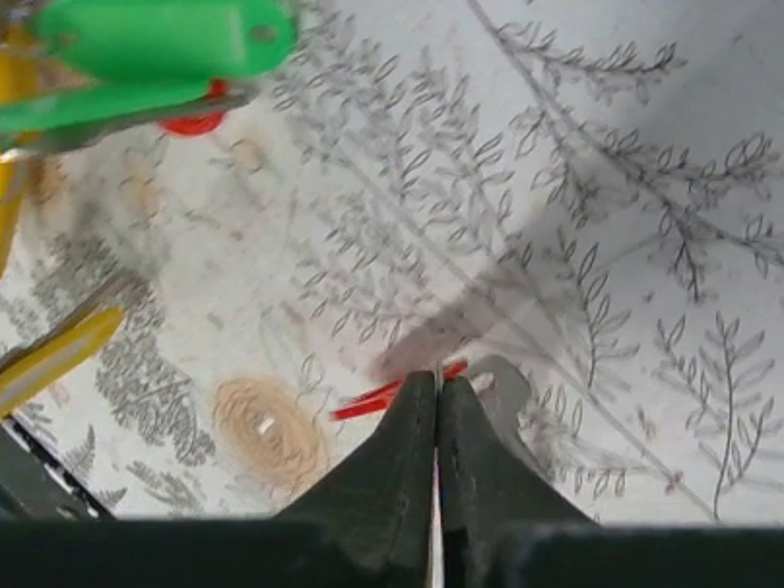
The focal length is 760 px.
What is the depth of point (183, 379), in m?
0.23
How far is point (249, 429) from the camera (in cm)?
22.9
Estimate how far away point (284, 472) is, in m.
0.23
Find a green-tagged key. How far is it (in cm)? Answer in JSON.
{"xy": [158, 33], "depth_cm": 15.0}
